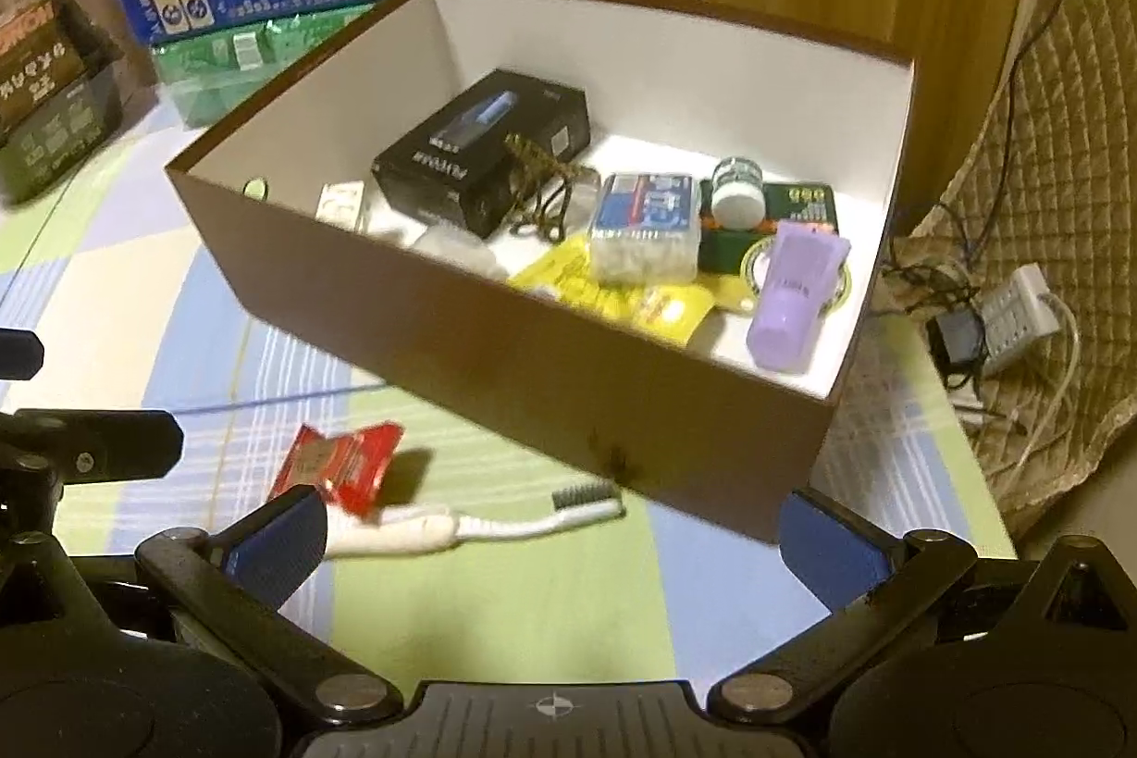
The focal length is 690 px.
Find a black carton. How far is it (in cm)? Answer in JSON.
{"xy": [454, 172], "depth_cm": 39.7}
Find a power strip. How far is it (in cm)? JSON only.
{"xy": [1015, 315], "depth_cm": 58.6}
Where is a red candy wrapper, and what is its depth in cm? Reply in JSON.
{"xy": [347, 465], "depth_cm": 29.7}
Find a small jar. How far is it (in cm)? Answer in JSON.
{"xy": [737, 197], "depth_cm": 38.0}
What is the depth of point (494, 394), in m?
0.302
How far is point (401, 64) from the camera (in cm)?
45.6
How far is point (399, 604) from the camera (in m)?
0.282
